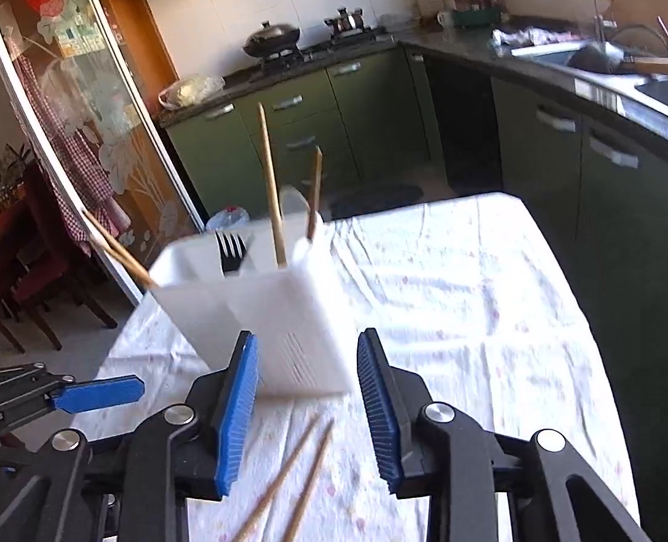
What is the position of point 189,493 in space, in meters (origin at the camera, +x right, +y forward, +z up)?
(-0.027, 0.061, -0.045)

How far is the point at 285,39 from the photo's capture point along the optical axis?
1679mm

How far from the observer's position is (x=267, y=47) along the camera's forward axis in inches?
66.78

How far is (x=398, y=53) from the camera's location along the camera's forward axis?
1.60m

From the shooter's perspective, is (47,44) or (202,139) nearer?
(47,44)

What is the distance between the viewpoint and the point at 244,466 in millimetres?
299

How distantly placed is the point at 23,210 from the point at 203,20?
1576 millimetres

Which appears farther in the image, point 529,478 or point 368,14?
point 368,14

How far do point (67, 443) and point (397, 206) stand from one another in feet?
6.27

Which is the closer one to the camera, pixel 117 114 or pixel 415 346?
pixel 415 346

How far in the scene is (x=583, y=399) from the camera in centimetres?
25.2

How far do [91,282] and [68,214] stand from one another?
1.10 m

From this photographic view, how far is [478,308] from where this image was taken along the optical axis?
0.37 metres

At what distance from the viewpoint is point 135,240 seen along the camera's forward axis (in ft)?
4.41

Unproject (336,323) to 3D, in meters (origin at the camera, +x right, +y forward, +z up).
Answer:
(0.002, 0.285, -0.040)

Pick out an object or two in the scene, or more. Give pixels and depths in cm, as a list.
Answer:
- white utensil caddy (257, 320): 27.5 cm

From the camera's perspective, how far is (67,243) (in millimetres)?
1510

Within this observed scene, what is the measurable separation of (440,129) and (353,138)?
48.7 cm
